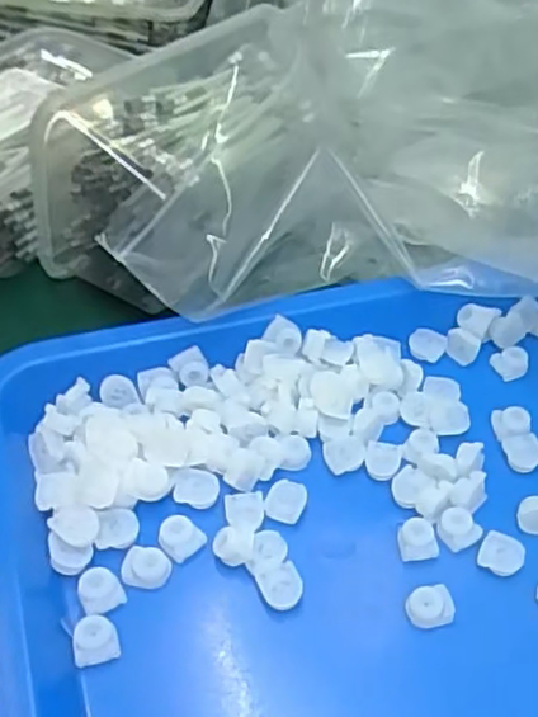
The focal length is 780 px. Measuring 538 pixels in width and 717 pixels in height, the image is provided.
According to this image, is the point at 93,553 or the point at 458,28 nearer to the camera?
the point at 93,553

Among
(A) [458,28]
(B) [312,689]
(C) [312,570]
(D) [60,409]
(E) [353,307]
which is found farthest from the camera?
(A) [458,28]

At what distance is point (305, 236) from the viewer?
1.486ft

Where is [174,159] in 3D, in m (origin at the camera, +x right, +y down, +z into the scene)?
(-0.042, -0.090, 0.389)

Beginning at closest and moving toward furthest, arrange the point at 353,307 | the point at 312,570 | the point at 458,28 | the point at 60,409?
1. the point at 312,570
2. the point at 60,409
3. the point at 353,307
4. the point at 458,28

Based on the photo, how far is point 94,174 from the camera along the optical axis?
39.8cm

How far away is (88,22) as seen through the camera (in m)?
0.571

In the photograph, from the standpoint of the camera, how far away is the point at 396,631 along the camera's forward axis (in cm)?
29.7

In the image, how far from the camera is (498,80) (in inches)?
19.01

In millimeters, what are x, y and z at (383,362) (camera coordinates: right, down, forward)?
(58, 3, 391)

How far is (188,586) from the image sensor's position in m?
0.316

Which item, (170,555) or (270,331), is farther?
(270,331)

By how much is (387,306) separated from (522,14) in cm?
17.7

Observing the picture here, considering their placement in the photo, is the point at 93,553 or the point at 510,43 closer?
the point at 93,553

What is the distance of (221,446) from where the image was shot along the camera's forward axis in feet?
1.171

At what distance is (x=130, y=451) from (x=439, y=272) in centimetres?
18.7

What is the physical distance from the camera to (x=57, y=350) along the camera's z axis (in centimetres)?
37.6

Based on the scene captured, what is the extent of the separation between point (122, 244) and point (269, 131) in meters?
0.103

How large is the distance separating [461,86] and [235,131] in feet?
0.514

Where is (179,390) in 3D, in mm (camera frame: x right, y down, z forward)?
(-42, 17, 383)

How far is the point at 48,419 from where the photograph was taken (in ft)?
1.167

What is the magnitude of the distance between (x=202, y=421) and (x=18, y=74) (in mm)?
264

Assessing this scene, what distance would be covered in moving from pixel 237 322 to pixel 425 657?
0.602 feet
